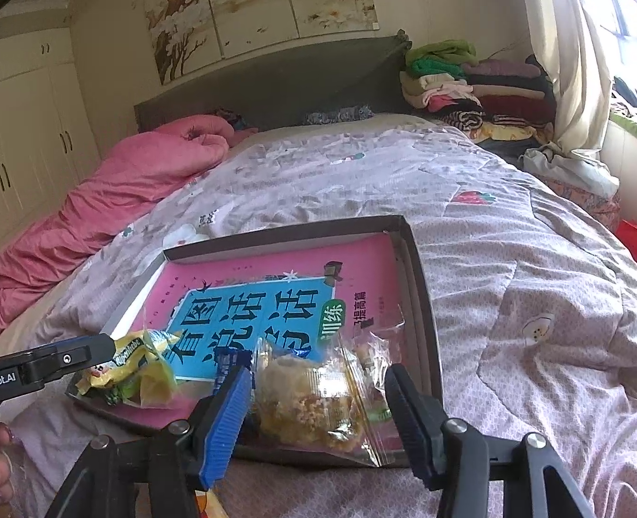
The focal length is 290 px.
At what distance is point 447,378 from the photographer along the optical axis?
0.164 m

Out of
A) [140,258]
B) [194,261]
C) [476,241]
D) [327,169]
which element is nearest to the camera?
[476,241]

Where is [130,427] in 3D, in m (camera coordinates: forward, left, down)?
(0.146, 0.137, 0.115)

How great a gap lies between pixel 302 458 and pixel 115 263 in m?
0.481

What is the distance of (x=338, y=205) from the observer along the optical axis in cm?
43.1

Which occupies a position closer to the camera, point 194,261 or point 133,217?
point 194,261

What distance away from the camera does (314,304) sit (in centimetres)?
24.0

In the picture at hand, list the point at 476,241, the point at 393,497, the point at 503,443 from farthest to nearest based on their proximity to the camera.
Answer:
the point at 476,241, the point at 393,497, the point at 503,443

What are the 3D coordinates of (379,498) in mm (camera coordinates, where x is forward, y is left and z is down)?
(106, -32, 120)

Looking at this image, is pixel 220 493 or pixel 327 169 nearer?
pixel 220 493

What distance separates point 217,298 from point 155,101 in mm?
2448

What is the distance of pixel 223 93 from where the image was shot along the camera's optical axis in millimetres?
1802

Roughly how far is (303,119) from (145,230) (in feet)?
5.113

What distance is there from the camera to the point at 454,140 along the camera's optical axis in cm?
74.5

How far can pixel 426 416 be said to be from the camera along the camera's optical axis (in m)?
0.073

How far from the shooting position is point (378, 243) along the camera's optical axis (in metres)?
0.280

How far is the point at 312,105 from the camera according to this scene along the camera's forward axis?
176.9cm

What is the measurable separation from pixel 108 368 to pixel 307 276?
196 mm

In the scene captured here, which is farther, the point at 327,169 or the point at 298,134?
the point at 298,134

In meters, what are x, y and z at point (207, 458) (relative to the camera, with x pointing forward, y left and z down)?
(0.059, 0.030, 0.052)

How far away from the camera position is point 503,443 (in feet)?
0.198

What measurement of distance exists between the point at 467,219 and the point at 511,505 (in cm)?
31.1

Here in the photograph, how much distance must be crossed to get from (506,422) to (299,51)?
7.213ft
